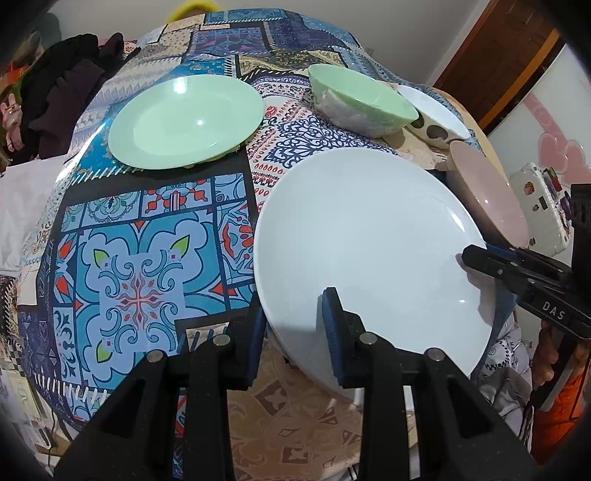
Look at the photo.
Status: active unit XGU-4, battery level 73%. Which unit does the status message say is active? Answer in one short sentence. The active unit is XGU-4.
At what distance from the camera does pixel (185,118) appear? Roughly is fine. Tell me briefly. The distance between the lens and pixel (185,118) is 0.21 m.
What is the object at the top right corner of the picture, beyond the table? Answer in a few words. A brown wooden door or panel
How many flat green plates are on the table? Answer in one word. One
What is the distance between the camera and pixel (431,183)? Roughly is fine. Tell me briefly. The depth of pixel (431,183) is 0.17 m.
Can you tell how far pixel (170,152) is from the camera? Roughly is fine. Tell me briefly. Pixel (170,152) has a depth from the camera of 0.18 m.
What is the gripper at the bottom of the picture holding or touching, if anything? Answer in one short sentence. The gripper is at the edge of the large white plate, with one jaw over it.
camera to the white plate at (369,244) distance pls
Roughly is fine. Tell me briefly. The depth of the white plate at (369,244) is 0.15 m.
